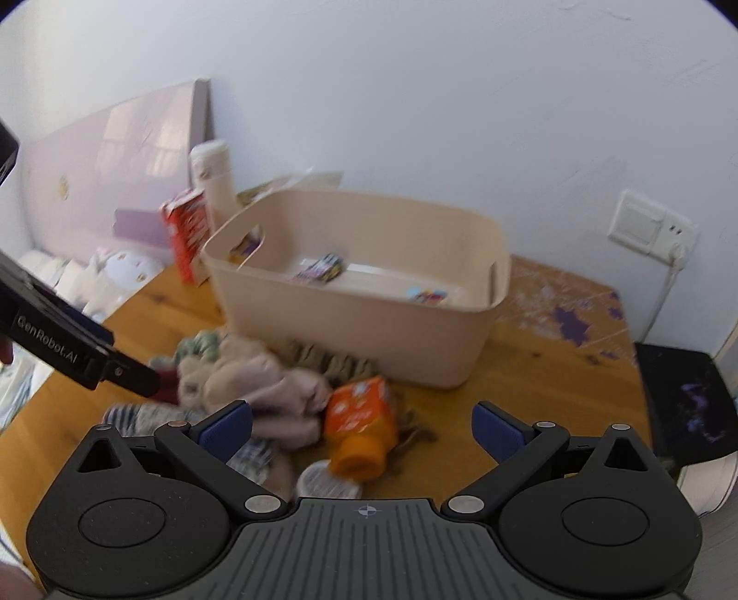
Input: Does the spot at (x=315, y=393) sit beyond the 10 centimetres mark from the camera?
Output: Yep
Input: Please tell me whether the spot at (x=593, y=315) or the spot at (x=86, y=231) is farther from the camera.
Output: The spot at (x=86, y=231)
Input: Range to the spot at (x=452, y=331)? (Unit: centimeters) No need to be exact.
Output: 27 centimetres
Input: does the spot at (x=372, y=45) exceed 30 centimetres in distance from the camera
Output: Yep
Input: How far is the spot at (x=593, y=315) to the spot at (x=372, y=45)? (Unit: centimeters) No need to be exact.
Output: 54 centimetres
